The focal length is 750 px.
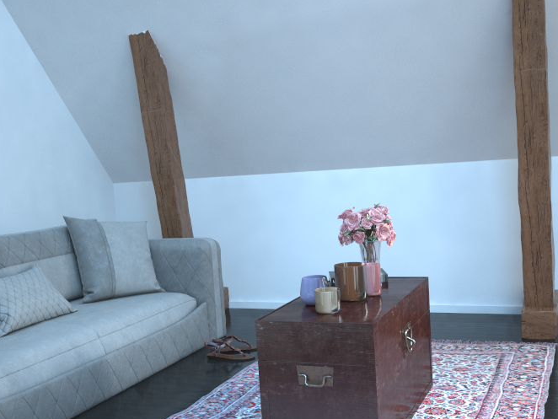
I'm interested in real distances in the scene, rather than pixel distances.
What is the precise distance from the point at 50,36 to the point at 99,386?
249 cm

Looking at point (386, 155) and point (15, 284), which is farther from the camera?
point (386, 155)

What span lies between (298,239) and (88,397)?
224cm

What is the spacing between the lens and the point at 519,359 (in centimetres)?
361

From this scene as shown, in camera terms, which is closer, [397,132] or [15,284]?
[15,284]

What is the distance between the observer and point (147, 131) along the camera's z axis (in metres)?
4.72

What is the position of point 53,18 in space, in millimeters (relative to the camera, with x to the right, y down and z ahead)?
(-1406, -1186, 4658)

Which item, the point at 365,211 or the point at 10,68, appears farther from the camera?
the point at 10,68

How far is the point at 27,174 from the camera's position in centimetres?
480

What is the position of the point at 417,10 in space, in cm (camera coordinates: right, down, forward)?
(73, -105, 402)

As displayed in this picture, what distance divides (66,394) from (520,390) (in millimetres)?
1915

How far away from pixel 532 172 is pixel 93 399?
2.47 metres

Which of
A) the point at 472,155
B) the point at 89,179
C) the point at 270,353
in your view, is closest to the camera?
the point at 270,353

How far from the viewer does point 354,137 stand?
476cm

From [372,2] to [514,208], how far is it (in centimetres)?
154

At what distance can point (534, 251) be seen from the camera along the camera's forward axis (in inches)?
159

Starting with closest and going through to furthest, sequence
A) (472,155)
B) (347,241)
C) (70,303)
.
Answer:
(347,241), (70,303), (472,155)

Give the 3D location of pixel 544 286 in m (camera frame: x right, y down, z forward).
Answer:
(1.43, 0.41, 4.07)

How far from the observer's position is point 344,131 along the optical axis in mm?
4742

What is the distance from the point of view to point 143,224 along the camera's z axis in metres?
4.38

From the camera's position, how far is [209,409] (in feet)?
10.3

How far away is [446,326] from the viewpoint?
4418mm

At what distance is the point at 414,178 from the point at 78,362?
251cm
